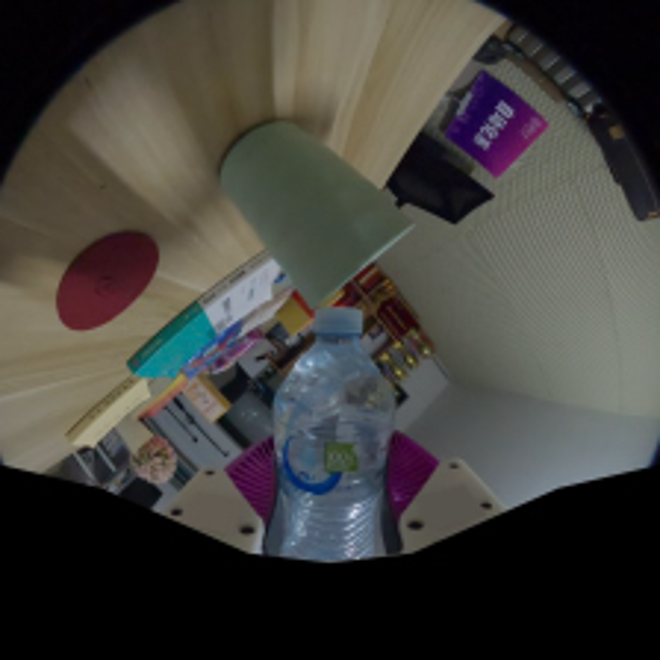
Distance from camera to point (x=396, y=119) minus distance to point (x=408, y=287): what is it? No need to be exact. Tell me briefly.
Around -2800 mm, I think.
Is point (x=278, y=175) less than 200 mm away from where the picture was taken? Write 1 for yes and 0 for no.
1
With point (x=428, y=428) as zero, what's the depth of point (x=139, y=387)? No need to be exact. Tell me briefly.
-2807 mm.
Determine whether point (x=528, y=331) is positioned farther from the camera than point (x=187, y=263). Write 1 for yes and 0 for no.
1
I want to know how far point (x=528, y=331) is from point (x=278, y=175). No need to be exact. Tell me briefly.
Best guess: 2240 mm.
